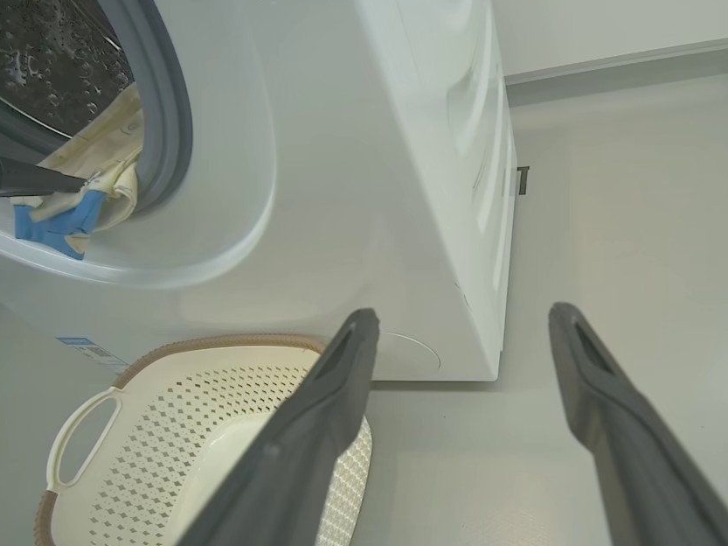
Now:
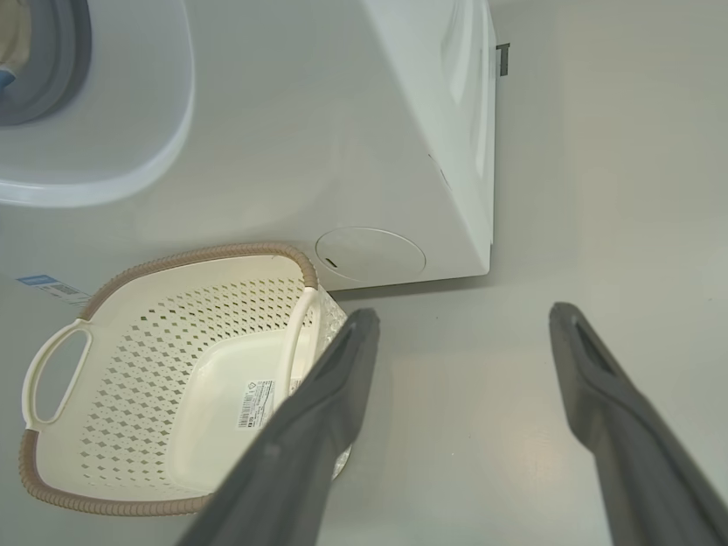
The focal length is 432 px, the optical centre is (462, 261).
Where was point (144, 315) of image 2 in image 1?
[171, 387]
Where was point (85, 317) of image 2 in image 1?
[119, 385]
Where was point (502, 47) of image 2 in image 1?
[523, 169]
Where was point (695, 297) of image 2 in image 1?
[687, 422]
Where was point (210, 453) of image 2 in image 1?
hidden
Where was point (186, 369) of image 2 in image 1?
[199, 442]
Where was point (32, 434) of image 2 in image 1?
[51, 496]
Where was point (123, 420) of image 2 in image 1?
[134, 488]
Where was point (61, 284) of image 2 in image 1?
[97, 347]
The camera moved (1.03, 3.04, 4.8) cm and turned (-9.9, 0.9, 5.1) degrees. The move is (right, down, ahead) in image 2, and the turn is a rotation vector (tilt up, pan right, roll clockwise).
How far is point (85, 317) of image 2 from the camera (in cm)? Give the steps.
In image 1: (119, 385)
Lens distortion: too large to triangulate
Depth by eye ≈ 42.6 cm
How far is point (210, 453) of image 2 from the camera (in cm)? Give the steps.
In image 1: hidden, so can't triangulate
Depth by eye ≈ 46.3 cm
